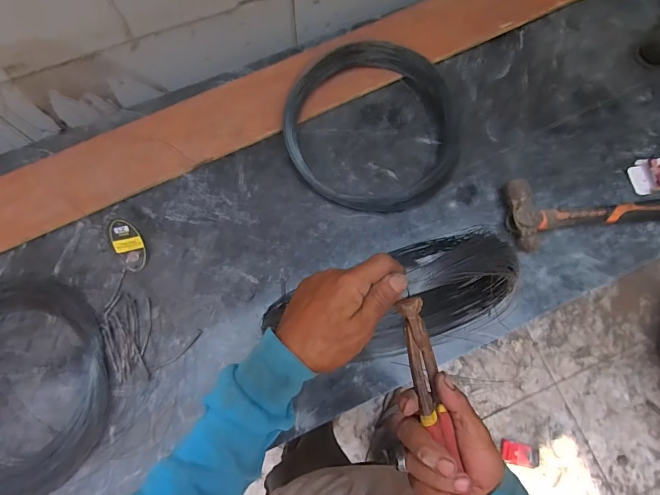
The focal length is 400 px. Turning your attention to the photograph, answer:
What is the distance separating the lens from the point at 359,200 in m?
0.632

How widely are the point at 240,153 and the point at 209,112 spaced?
0.271 ft

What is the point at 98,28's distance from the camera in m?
0.679

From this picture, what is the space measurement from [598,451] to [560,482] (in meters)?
0.163

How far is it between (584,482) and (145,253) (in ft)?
4.740

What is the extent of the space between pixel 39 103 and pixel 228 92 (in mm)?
367

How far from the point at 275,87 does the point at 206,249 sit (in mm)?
310

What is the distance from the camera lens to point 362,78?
70.3 cm

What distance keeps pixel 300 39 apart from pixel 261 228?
0.458m

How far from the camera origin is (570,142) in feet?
2.209

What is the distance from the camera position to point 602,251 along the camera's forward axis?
631 mm

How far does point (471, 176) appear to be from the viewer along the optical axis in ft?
2.190

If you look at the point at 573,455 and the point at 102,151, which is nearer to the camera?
the point at 102,151

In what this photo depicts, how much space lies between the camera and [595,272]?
0.625 meters

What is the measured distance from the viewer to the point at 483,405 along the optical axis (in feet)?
4.167

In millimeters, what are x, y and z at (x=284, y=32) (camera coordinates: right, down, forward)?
(-94, -446, 820)

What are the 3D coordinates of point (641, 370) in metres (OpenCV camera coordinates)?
(1.036, 0.410, 1.317)

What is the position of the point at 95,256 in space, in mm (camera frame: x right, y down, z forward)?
(-373, 15, 631)

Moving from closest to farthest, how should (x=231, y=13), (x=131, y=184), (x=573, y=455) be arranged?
(x=131, y=184) < (x=231, y=13) < (x=573, y=455)

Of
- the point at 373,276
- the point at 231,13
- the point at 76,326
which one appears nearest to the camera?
the point at 373,276

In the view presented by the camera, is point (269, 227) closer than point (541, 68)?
Yes

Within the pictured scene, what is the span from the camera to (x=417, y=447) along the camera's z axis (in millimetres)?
313

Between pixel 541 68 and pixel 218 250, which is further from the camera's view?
pixel 541 68
